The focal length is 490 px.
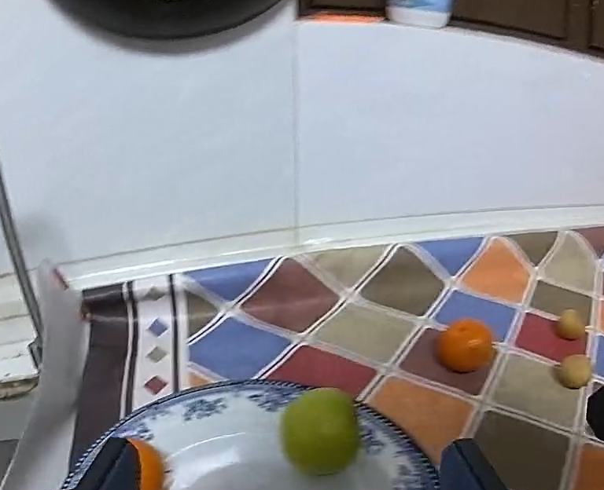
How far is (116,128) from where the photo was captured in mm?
362

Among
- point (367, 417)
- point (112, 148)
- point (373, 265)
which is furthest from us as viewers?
point (373, 265)

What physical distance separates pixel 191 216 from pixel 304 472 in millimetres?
241

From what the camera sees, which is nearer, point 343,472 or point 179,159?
point 343,472

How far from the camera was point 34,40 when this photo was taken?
311 mm

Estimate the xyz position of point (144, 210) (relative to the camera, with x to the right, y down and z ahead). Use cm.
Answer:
(-13.3, -3.2, 39.7)

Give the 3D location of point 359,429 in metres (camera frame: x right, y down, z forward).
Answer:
(0.033, 0.103, 0.255)

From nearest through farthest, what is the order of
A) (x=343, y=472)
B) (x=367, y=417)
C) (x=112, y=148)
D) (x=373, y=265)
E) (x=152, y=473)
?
(x=152, y=473)
(x=343, y=472)
(x=367, y=417)
(x=112, y=148)
(x=373, y=265)

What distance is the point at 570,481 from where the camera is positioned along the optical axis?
0.801 feet

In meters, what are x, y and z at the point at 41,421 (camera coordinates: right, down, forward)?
(-0.165, 0.106, 0.257)

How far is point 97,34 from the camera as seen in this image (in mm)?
326

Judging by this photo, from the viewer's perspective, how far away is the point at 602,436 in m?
0.115

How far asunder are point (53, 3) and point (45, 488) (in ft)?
1.130

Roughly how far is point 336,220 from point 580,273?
0.298 metres

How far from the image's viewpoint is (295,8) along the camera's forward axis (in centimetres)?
36.3

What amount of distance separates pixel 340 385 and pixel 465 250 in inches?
8.33

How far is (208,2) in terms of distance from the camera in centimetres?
31.6

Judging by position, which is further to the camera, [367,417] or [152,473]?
[367,417]

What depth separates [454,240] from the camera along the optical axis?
1.532 ft

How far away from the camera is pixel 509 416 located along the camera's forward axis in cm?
30.1

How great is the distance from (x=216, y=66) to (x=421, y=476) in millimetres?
329

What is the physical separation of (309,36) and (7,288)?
339 millimetres

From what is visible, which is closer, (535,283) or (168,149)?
(168,149)
